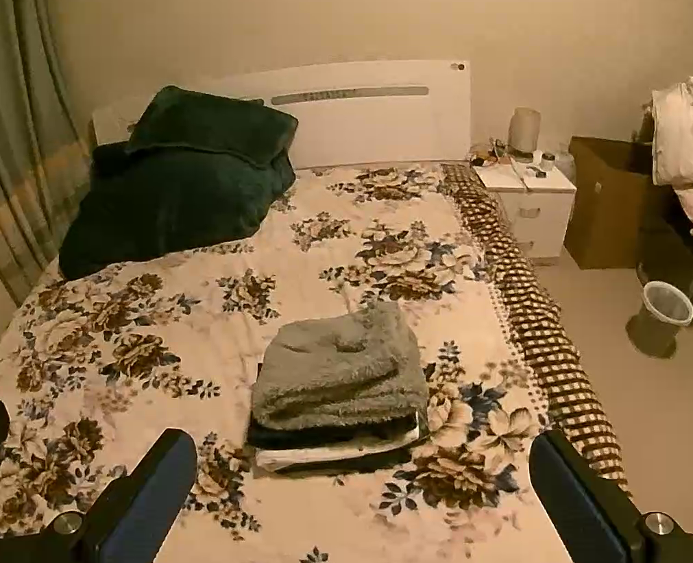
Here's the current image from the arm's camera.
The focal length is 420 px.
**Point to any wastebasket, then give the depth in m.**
(x=667, y=308), 1.56 meters

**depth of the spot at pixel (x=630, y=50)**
1.60 meters

